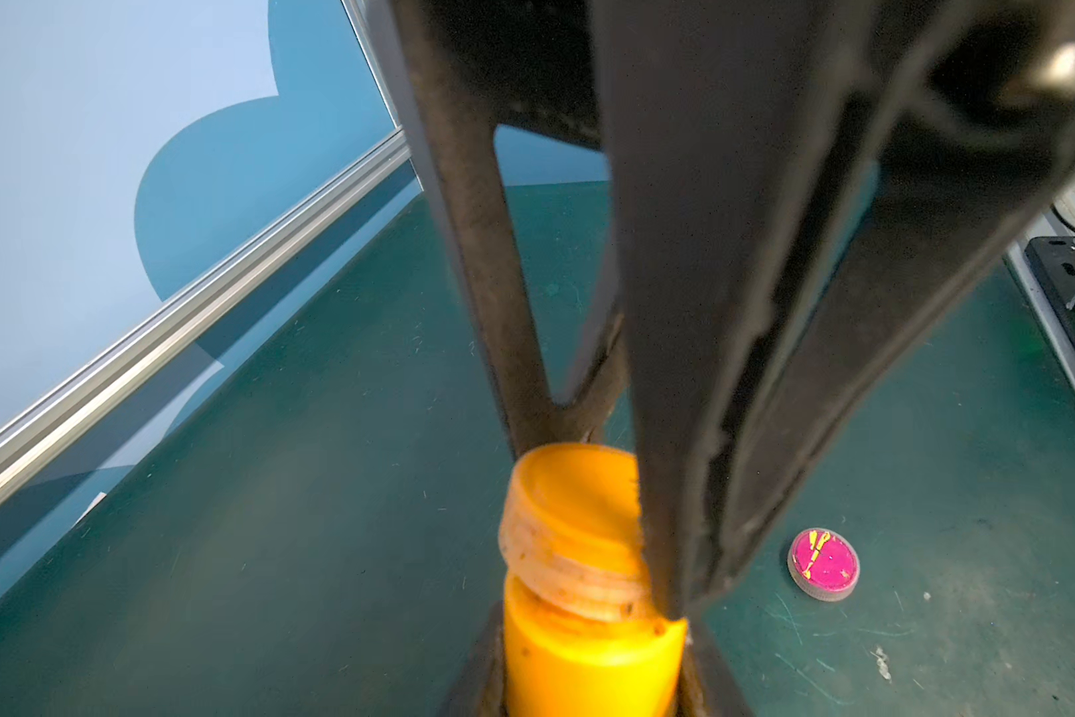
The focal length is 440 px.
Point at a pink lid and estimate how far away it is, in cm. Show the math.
Pixel: (824, 563)
Edge pixels: (808, 595), (838, 534)
Size in the image = √((838 − 808)² + (595 − 534)²) = 68 px
True size ≈ 3.6 cm
Distance = focal length × true size ÷ size in the image = 440 × 3.6 ÷ 68 = 23.3 cm
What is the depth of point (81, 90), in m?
0.358
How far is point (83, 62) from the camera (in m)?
0.358
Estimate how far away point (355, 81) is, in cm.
57.7
